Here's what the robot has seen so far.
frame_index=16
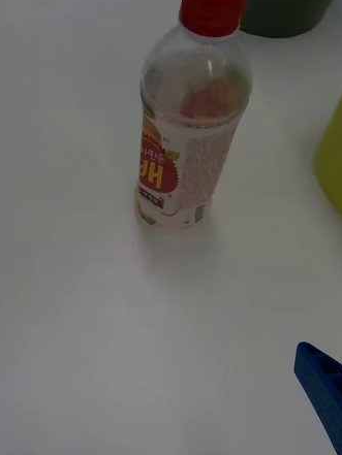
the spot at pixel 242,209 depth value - 38.4 cm.
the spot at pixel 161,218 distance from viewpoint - 33.5 cm.
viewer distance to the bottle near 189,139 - 25.1 cm.
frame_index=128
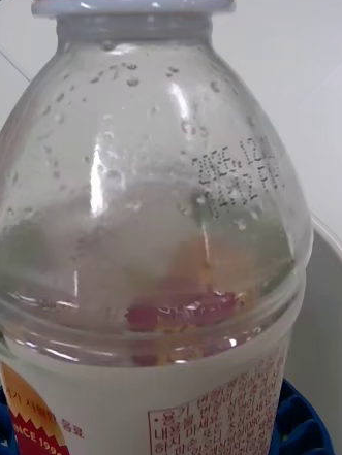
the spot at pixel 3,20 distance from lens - 62.1 cm.
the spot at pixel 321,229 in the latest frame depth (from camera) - 22.1 cm.
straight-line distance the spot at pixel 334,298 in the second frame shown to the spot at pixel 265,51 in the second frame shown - 42.5 cm.
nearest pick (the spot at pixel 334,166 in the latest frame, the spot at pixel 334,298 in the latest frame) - The spot at pixel 334,298 in the latest frame.
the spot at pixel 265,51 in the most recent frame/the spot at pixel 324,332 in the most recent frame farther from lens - The spot at pixel 265,51 in the most recent frame.
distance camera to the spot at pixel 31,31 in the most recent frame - 60.7 cm.
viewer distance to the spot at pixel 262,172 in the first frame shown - 40.9 cm.
